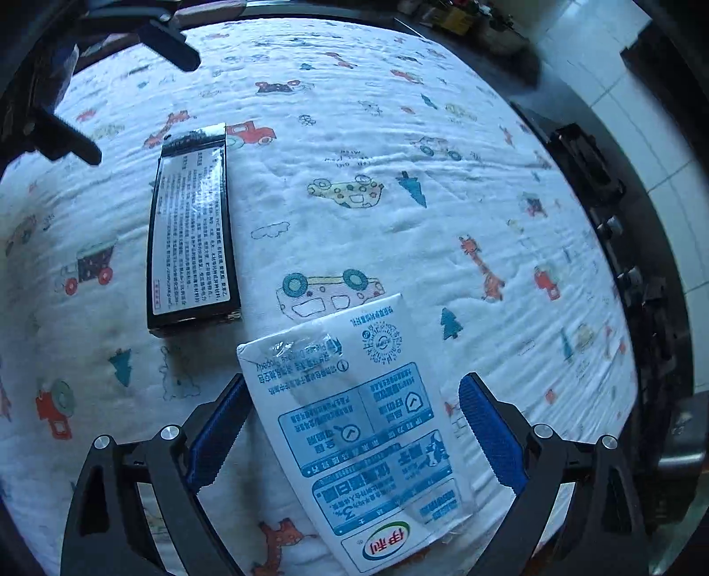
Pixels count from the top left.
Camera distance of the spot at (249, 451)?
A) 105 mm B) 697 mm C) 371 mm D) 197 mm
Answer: A
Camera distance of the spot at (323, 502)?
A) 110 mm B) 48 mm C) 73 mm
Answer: C
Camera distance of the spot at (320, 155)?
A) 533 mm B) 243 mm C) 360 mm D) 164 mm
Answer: D
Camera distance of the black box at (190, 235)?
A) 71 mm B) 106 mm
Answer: B
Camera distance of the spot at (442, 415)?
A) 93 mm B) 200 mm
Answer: A
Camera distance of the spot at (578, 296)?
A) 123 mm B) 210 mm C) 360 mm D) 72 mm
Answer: B
